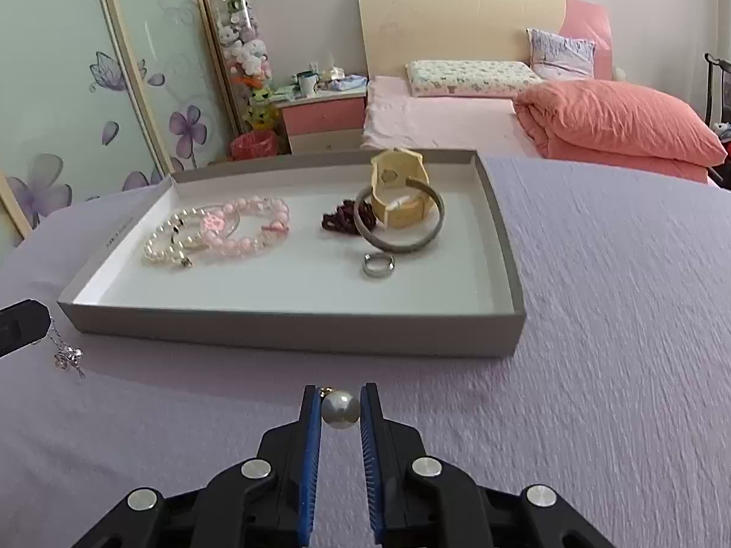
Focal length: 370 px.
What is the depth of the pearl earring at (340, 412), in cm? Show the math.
Real size ≈ 1.4 cm
Edge pixels: (340, 389), (340, 428)
Apparent size = 428 − 389 = 39 px
Distance = focal length × real size ÷ apparent size = 370 × 1.4 ÷ 39 = 13.3 cm
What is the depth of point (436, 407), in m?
0.176
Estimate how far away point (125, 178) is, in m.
1.263
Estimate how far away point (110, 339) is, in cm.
24.4
